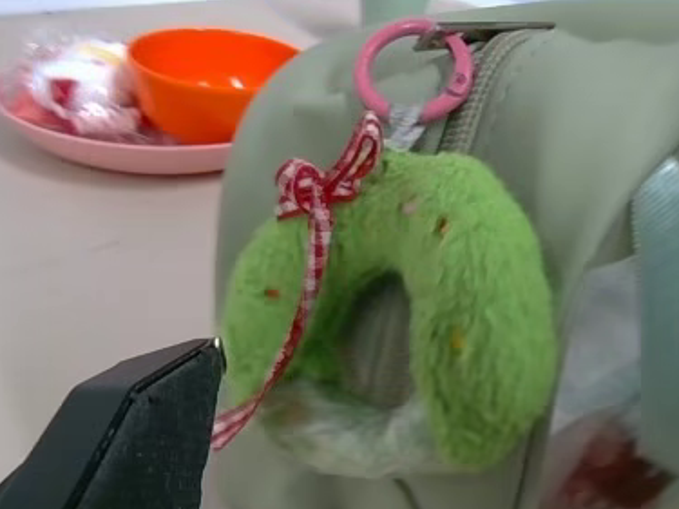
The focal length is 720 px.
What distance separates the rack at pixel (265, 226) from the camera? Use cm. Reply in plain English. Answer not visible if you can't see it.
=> not visible
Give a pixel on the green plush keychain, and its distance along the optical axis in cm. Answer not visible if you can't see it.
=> (411, 310), 11.3 centimeters
